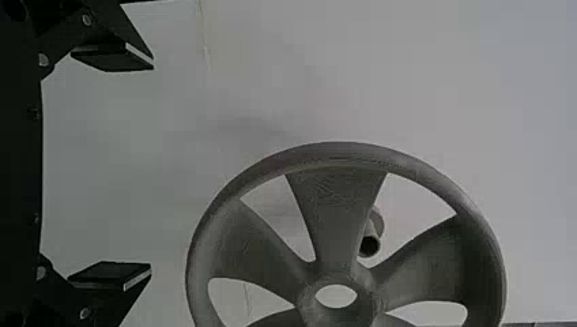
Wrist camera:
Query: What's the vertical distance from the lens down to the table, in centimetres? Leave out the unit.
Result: 42.4
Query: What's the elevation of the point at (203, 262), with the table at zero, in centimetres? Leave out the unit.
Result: 19.7
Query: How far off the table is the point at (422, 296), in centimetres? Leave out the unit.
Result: 20.7
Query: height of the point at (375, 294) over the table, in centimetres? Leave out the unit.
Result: 21.7
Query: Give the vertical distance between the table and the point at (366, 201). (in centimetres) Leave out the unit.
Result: 20.1
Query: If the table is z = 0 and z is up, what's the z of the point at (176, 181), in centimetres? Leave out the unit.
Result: 0.0
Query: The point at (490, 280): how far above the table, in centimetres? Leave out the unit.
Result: 22.0
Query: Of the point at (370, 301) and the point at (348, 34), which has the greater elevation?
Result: point at (370, 301)
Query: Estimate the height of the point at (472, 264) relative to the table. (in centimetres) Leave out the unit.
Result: 20.9
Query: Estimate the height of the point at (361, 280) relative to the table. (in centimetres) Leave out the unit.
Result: 21.5
